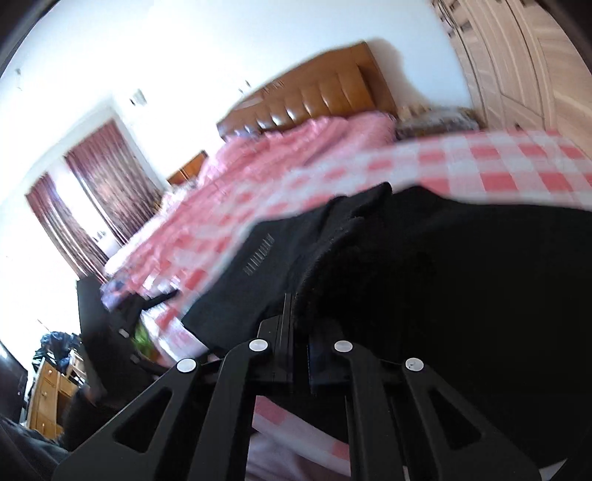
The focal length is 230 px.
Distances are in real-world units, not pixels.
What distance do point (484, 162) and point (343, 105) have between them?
4.735ft

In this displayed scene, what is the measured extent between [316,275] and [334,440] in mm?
152

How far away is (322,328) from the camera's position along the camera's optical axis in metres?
0.09

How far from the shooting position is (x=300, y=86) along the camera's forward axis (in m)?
1.49

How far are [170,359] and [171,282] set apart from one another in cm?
25.1

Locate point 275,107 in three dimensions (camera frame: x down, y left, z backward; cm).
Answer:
(-118.8, 18.8, -171.4)

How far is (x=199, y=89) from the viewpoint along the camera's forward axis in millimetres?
2010

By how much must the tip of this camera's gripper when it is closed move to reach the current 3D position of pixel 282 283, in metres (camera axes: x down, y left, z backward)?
(0.001, 0.016, -0.096)

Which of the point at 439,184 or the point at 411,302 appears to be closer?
the point at 411,302

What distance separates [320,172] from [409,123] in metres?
1.11

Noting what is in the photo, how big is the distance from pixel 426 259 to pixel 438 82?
170.7 cm

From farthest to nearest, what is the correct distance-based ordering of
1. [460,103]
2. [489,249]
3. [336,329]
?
[460,103] → [489,249] → [336,329]

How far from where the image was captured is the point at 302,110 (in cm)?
160.2

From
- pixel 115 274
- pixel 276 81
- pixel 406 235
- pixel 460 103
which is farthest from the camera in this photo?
pixel 276 81

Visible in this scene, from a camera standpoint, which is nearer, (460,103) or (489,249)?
(489,249)

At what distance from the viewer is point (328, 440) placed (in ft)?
0.45

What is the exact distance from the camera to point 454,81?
3.275 feet

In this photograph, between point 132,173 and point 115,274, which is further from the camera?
point 132,173

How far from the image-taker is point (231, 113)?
2018 millimetres

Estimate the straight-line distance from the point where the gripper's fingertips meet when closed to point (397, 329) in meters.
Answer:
0.08

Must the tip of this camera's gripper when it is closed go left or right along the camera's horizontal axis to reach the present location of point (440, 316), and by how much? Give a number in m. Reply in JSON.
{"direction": "right", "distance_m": 0.117}

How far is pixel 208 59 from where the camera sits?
1.68 metres

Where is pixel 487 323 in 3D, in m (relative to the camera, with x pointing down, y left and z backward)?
(0.062, -0.152, -0.128)

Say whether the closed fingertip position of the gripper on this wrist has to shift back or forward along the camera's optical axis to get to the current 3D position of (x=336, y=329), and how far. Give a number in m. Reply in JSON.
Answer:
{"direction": "back", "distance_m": 0.039}

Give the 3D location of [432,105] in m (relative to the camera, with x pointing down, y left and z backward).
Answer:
(-1.033, -0.995, -1.230)

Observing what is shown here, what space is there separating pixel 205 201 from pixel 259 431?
1.23 meters

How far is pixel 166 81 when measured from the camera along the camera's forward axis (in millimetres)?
2081
